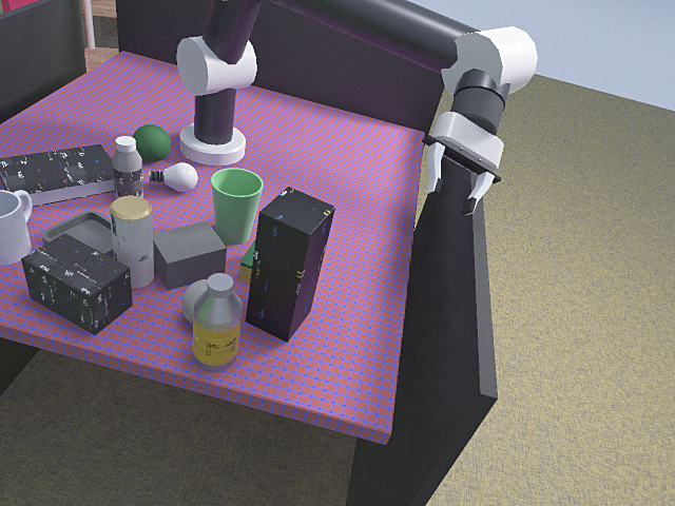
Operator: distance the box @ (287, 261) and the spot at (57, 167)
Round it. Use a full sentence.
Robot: Taking depth into account, the box @ (287, 261) and the spot at (57, 167) are 51 centimeters apart.
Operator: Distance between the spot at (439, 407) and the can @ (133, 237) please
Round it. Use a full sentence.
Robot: A string stretched from the spot at (439, 407) to the can @ (133, 237) would measure 48 centimeters.
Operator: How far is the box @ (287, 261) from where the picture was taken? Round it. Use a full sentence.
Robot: In this image, the depth of the box @ (287, 261) is roughly 65 centimeters.
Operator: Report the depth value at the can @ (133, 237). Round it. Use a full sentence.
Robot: The depth at the can @ (133, 237) is 70 centimeters.
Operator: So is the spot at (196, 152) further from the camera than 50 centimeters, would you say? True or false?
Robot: True.
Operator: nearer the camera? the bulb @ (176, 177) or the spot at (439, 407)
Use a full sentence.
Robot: Weighing the bulb @ (176, 177) against the spot at (439, 407) for camera distance, the nearer is the spot at (439, 407).
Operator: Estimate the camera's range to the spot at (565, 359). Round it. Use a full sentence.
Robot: The camera sees the spot at (565, 359) at a depth of 204 centimeters.
